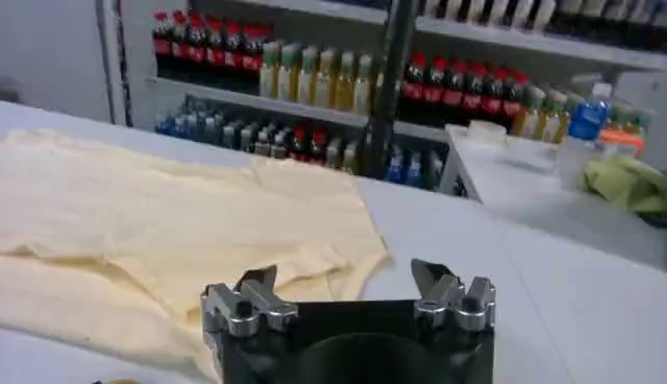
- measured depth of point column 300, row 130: 139.0 centimetres
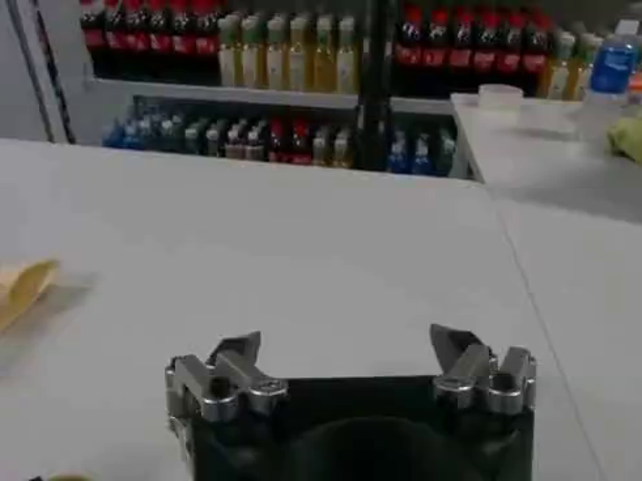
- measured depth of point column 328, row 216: 52.4 centimetres
